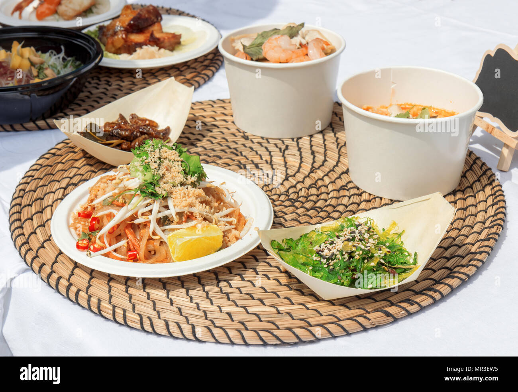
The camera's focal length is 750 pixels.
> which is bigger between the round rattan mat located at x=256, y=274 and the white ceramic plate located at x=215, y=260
The round rattan mat.
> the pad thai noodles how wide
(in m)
About 0.135 m.
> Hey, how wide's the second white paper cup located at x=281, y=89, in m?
About 0.115 m.
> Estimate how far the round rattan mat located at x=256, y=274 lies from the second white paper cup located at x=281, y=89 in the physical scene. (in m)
About 0.226 m.
